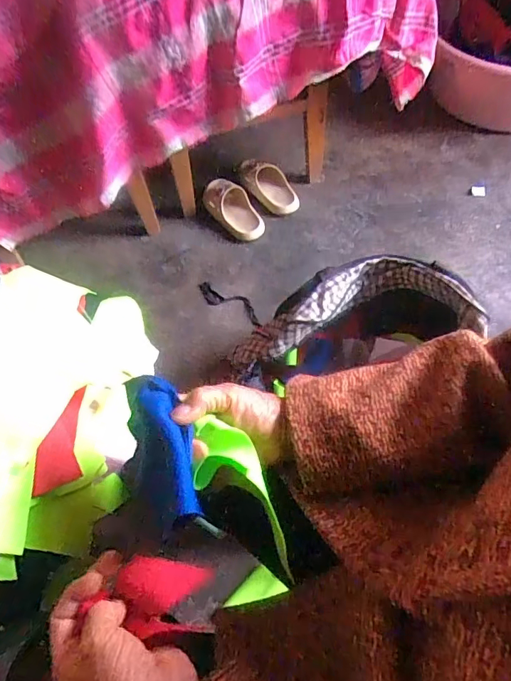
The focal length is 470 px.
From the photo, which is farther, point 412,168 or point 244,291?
point 412,168

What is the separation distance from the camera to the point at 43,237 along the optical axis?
1104 millimetres

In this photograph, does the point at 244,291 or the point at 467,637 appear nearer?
the point at 467,637

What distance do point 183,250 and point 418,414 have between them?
0.878 meters

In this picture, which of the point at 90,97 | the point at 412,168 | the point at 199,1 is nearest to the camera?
the point at 199,1

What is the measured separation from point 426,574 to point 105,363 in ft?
1.132

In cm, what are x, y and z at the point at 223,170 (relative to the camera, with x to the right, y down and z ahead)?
(-8.5, -45.3, 126.0)

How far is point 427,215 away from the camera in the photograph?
1.156 m

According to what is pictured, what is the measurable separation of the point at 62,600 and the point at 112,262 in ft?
2.957

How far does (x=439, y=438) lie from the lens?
35.5 cm

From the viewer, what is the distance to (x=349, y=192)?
1.211 metres

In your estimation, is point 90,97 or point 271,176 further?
point 271,176

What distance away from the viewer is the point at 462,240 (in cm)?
110.5

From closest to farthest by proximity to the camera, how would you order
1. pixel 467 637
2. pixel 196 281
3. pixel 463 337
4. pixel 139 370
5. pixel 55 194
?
pixel 467 637 → pixel 463 337 → pixel 139 370 → pixel 55 194 → pixel 196 281

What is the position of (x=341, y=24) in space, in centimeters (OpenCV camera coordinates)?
(14.8, -54.0, 80.6)

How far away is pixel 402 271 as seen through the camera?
84.4 centimetres

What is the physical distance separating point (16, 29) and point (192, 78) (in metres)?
0.289

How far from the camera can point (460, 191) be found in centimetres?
116.7

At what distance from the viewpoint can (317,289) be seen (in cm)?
82.4

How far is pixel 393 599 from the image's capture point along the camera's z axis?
30.1 centimetres

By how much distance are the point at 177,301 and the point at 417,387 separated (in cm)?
77.1

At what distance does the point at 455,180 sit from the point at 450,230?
15.7cm

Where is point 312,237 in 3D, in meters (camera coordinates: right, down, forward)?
(0.137, -0.250, 1.146)
